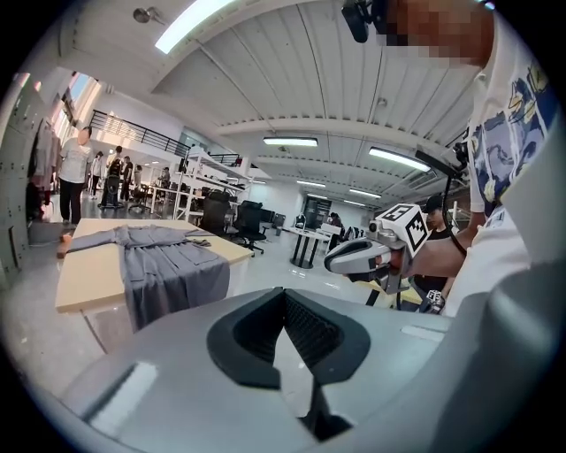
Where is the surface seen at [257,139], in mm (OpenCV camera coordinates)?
(-615, -2298, 3223)

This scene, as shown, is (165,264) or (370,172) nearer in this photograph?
(165,264)

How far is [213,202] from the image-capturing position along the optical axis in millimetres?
2464

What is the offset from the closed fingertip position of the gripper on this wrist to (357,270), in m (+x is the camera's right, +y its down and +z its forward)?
(0.115, 0.020, 0.079)

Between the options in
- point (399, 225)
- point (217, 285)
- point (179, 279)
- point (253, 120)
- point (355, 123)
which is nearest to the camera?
point (399, 225)

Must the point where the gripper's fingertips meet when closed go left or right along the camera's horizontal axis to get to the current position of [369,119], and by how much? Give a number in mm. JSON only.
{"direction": "right", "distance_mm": 1394}

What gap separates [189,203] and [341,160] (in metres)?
3.933

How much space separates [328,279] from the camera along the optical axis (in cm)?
247.6

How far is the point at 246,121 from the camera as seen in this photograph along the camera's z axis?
251.3 centimetres

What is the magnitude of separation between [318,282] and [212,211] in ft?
7.965

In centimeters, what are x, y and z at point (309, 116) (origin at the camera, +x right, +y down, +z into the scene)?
(51.4, -195.1, 199.4)

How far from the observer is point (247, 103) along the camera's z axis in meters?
1.915

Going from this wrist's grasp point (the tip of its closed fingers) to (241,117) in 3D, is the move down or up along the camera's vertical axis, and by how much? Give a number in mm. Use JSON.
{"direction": "up", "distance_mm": 2373}

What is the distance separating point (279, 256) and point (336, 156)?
3.004m

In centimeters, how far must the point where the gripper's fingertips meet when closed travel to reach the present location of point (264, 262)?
263.9

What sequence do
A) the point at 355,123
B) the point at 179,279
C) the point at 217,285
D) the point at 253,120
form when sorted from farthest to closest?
the point at 253,120
the point at 355,123
the point at 217,285
the point at 179,279

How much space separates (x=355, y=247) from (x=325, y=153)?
12.149 feet

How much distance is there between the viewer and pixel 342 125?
5.967 ft

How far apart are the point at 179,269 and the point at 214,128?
12.119ft

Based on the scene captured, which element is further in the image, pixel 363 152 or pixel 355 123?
pixel 363 152

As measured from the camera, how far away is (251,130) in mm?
2541

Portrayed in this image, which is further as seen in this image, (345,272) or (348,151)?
(348,151)

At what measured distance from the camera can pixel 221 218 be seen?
2.539 m

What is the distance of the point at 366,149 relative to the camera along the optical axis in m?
2.407

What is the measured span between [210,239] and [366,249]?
102.0 centimetres

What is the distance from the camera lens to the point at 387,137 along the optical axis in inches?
61.85

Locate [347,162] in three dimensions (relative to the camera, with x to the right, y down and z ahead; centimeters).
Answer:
(187.7, -175.2, 334.3)
